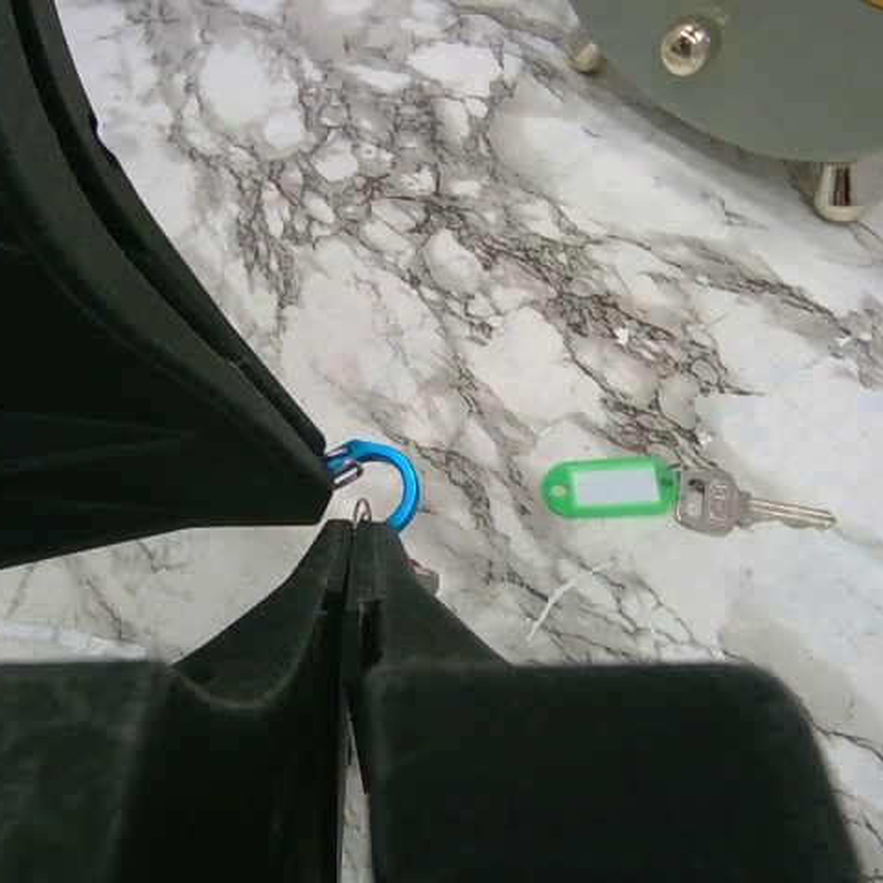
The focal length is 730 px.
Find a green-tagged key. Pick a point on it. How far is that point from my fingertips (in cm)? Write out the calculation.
Where the fingertips would meet: at (356, 534), depth: about 14.9 cm
Green-tagged key: at (617, 486), depth: about 26.6 cm
Forward = object depth - fingertip depth = 26.6 - 14.9 = 11.7 cm
Right of the fingertips: about 9.0 cm
Down from the fingertips: about -0.3 cm
Distance = sqrt(forward^2 + right^2 + down^2) = sqrt(11.7^2 + 9.0^2 + (-0.3)^2) = 14.8 cm
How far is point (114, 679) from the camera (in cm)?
3.4
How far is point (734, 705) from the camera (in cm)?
3.3
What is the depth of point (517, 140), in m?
0.365
